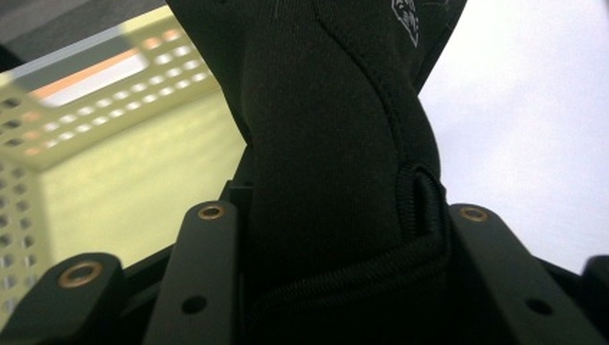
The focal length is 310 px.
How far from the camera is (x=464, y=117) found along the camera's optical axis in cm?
25.3

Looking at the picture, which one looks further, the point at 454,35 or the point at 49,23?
the point at 49,23

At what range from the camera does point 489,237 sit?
7.2cm

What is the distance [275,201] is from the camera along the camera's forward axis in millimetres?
74

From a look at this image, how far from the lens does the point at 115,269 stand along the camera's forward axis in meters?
0.062

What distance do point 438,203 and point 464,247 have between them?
13 mm

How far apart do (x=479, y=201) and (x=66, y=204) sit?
0.328 m

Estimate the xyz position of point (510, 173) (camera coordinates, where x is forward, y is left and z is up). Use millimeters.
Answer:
(236, -157, 0)

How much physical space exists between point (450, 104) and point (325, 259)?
0.232m

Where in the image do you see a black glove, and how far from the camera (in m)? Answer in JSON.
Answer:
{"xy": [338, 144], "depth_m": 0.073}

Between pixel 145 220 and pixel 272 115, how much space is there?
211 mm

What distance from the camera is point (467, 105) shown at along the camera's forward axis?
0.838 feet

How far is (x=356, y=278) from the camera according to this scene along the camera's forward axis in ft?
0.219

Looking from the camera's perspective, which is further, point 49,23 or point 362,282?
point 49,23

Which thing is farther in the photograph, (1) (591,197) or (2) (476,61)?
(2) (476,61)

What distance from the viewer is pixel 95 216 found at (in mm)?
251

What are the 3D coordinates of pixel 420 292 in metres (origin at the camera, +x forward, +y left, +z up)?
(0.067, -0.025, -0.026)

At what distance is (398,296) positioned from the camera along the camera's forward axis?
0.066 m
